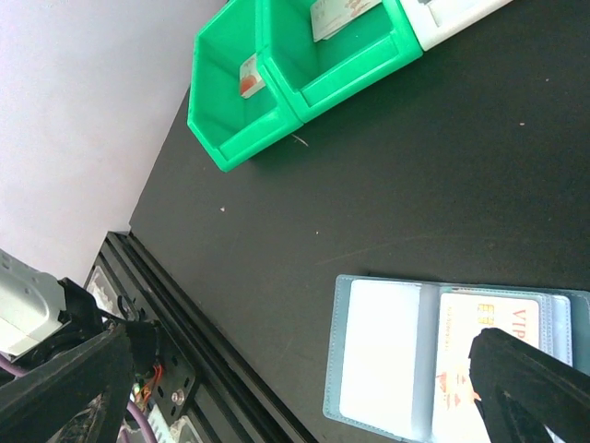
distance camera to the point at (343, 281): 28 cm
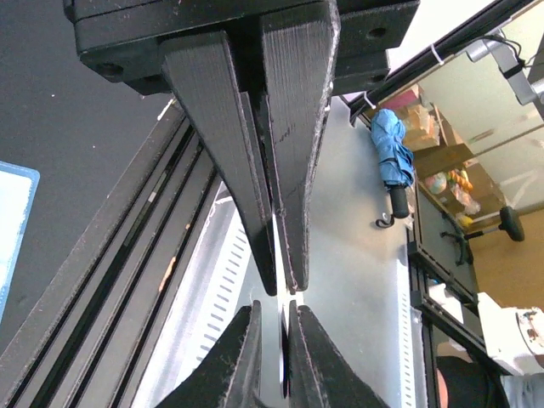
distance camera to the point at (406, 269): 69 cm
